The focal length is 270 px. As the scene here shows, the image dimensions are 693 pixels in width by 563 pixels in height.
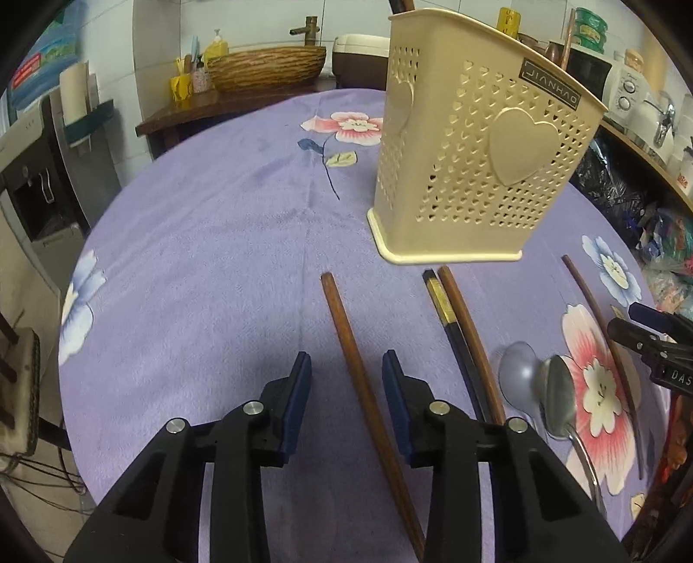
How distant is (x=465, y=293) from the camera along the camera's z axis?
166 mm

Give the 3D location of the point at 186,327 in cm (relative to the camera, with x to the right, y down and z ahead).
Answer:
(-9.2, 2.1, 13.1)

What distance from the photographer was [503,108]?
8.9 cm

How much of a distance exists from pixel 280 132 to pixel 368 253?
0.831 ft

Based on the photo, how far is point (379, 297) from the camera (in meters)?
0.157

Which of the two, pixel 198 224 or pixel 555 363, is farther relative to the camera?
pixel 198 224

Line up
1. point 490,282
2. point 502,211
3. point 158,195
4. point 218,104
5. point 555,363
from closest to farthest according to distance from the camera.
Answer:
point 555,363 → point 502,211 → point 490,282 → point 158,195 → point 218,104

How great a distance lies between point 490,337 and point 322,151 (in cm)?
25.5

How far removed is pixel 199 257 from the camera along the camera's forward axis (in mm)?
163

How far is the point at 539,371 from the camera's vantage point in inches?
4.68

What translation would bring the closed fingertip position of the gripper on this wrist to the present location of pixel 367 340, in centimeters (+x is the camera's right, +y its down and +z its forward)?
(1.1, -0.8, 0.9)

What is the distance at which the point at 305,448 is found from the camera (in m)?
0.102

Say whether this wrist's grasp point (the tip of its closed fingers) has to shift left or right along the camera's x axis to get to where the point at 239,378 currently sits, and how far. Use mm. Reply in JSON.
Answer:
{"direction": "left", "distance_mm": 53}

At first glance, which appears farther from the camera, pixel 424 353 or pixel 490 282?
pixel 490 282

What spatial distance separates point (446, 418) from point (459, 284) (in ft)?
0.383

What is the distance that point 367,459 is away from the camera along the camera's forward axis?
4.00 inches

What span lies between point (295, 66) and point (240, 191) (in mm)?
615

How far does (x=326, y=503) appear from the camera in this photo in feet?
0.286

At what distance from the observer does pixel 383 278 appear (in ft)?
0.547

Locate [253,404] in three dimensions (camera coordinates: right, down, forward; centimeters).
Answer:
(-3.1, 3.7, 7.8)

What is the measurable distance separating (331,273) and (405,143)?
0.289 feet

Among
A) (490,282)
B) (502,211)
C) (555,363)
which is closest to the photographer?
(555,363)

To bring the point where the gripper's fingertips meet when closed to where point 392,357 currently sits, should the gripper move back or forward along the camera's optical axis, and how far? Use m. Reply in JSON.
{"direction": "back", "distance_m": 0.019}

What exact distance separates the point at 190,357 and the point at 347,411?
86 mm

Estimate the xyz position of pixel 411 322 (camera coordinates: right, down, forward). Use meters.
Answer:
(0.036, 0.018, 0.149)

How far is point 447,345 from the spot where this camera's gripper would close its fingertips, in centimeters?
5.8
